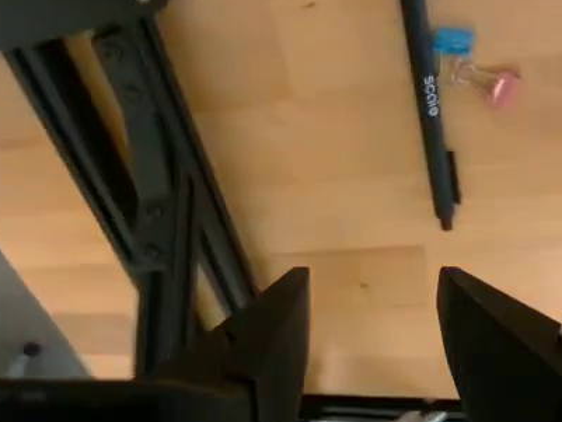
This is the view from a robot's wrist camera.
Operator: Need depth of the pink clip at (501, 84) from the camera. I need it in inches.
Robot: About 6.7 inches.
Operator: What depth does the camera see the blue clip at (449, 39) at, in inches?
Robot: About 6.5 inches.
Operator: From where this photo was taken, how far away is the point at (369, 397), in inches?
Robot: About 11.2 inches.
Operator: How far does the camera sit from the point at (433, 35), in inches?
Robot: About 6.5 inches.
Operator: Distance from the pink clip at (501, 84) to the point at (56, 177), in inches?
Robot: About 8.7 inches.
